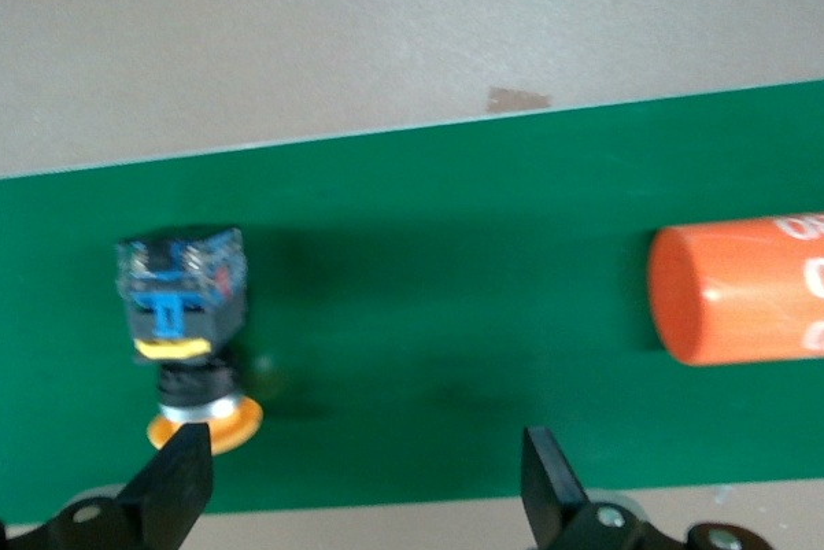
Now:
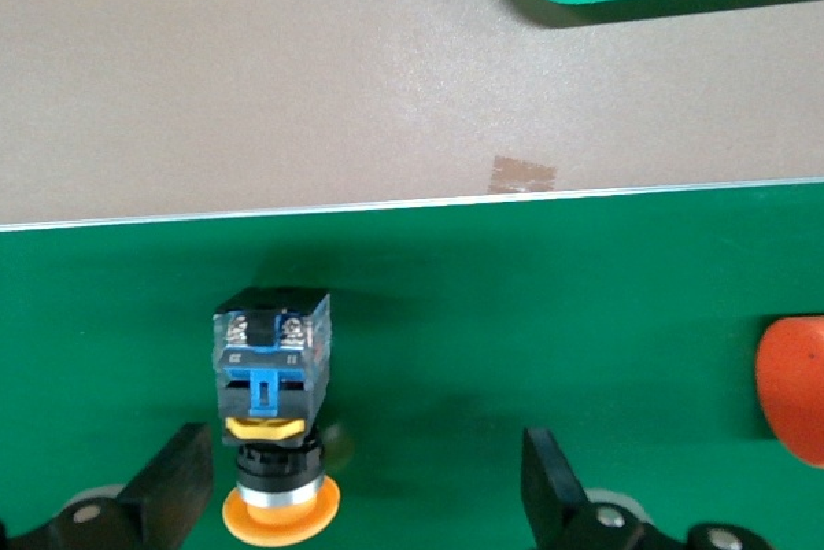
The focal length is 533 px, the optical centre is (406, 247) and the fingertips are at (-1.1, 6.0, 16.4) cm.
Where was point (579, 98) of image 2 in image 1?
[571, 23]
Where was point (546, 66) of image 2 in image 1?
out of view
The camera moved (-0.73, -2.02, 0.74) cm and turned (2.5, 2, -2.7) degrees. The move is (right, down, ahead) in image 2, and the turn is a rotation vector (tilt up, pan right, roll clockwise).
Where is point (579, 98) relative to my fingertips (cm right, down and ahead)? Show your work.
In image 1: (571, 23)
Lens distortion: small
Without the rotation = (571, 23) rotated by (-2.5, -2, 2.7) degrees = (558, 59)
Parallax in y = 59 - 98 = -39 px
Pixels from centre = 59 - 247 = -188 px
Depth = (focal length * move down - pixels from centre * move ahead) / parallax = (533 * (-2.02) - (-188) * 0.74) / (-39) = (-1076.66 - (-139.12)) / (-39) = -937.54 / (-39) = 24.0 cm
Right of the camera = (x - centre x) * depth / focal length = (579 - 406) * 24.0 / 533 = 7.8 cm
Down from the camera = (y - centre y) * depth / focal length = (98 - 247) * 24.0 / 533 = -6.7 cm
From the fingertips = (right, down, depth) - fingertips = (7.8, -6.7, 24.0) - (-1.1, 6.0, 16.4) = (8.9, -12.7, 7.6) cm
Between the fingers? no
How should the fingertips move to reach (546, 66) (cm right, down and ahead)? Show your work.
In image 1: out of view, so can't triangulate
Depth ≈ 23.9 cm
Right of the camera = (x - centre x) * depth / focal length = (546 - 406) * 23.9 / 533 = 6.3 cm
Down from the camera = (y - centre y) * depth / focal length = (66 - 247) * 23.9 / 533 = -8.1 cm
From the fingertips = (right, down, depth) - fingertips = (6.3, -8.1, 23.9) - (-1.1, 6.0, 16.4) = (7.4, -14.1, 7.5) cm
Between the fingers? no
